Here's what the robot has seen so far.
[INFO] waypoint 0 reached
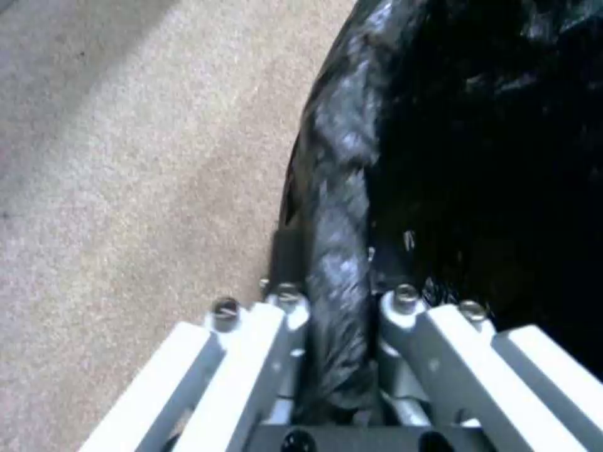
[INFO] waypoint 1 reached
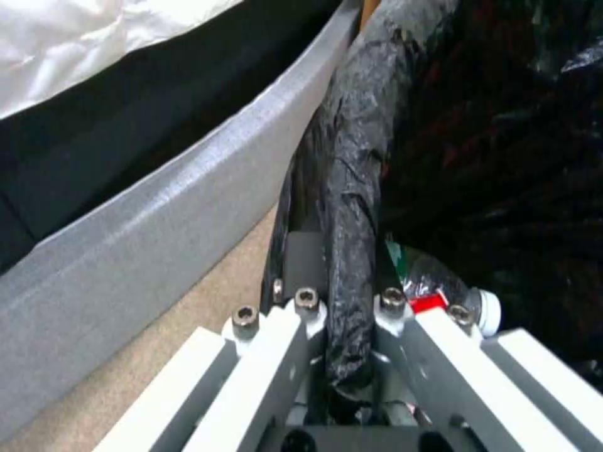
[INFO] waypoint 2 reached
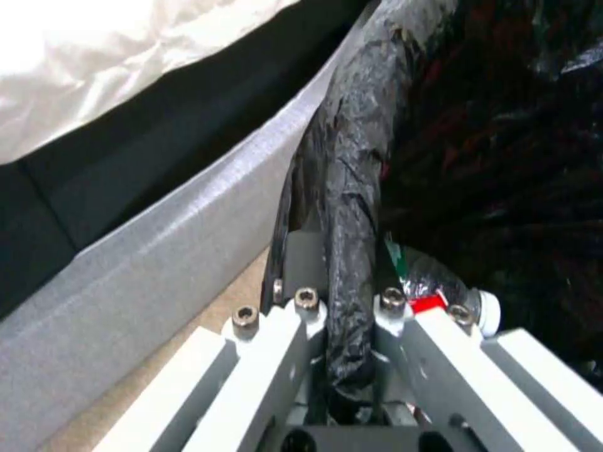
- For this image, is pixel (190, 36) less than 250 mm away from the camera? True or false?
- False
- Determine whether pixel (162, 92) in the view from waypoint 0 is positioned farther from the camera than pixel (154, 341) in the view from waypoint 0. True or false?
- True
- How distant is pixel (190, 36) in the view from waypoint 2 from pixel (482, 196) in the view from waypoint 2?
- 316 mm
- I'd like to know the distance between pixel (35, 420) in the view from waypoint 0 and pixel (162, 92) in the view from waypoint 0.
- 275 mm
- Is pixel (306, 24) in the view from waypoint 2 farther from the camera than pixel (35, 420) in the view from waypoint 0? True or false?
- True
